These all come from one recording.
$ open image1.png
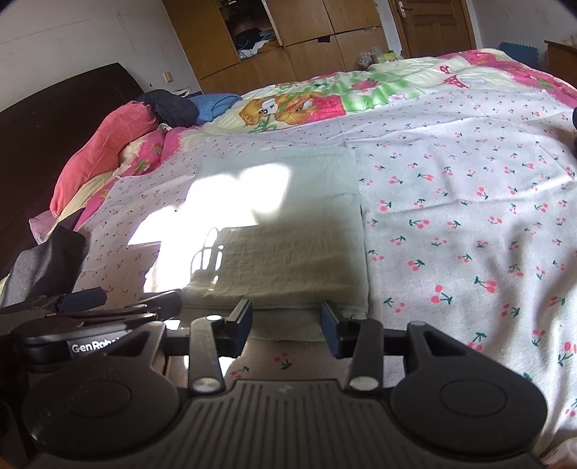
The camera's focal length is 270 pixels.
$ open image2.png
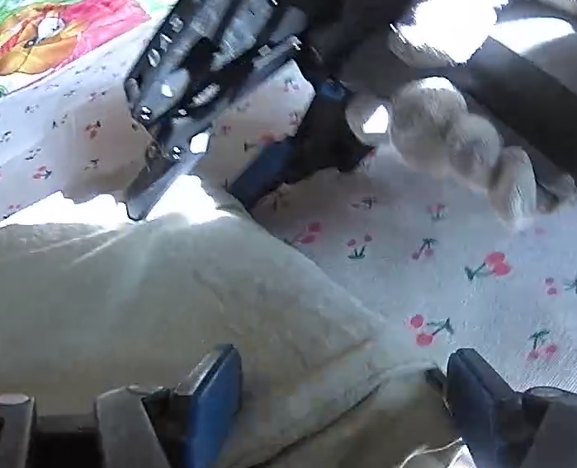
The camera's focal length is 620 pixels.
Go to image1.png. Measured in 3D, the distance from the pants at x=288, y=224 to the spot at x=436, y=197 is 14.5 cm.
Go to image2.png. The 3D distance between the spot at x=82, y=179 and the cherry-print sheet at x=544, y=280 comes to 26.2 cm.
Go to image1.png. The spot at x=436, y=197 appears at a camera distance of 22.6 cm.
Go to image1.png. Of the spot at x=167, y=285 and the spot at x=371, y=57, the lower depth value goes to the spot at x=167, y=285.
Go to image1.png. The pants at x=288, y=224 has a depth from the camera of 22.9 cm.
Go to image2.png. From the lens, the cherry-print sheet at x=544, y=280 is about 21.0 cm away.
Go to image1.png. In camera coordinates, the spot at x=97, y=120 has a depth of 92.5 cm.
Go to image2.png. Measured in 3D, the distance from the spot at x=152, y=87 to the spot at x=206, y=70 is 1.9 cm.
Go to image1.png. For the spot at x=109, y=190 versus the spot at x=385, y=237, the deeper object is the spot at x=109, y=190.
